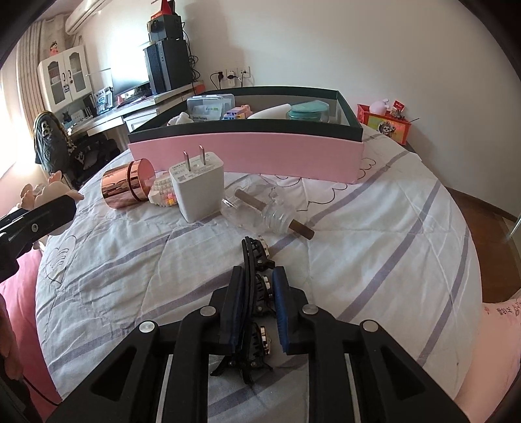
1. If air were blown at the rose-gold jar from the photo's middle outward, which way would the rose-gold jar be pushed, right or left?
left
2. Which half of a non-mirrored copy of this photo contains the white bead block at (162, 193), left or right?
left
